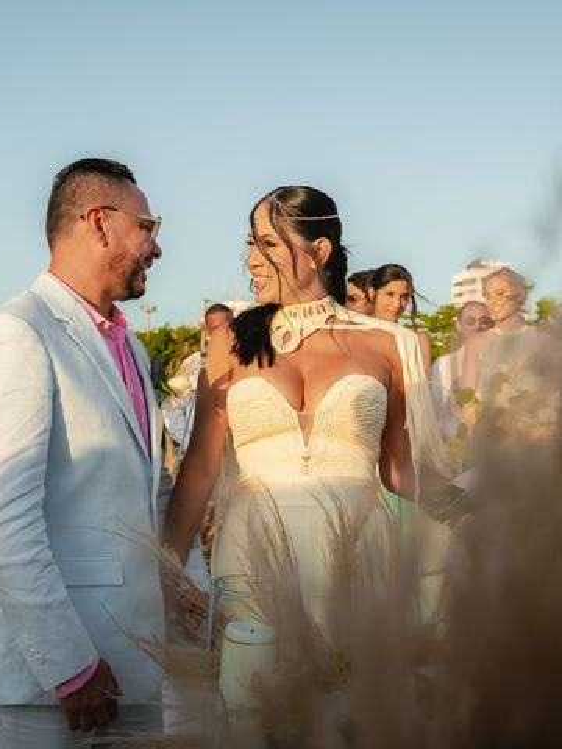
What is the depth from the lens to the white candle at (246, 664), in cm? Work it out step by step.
Opposite edges: (246, 620), (238, 707)
Physical span across the view ≈ 8.7 cm
Span in pixels = √((246 − 238)² + (707 − 620)²) = 87 px
Focal length ≈ 980 px
Depth = focal length × physical span ÷ span in pixels = 980 × 8.7 ÷ 87 = 98.0 cm
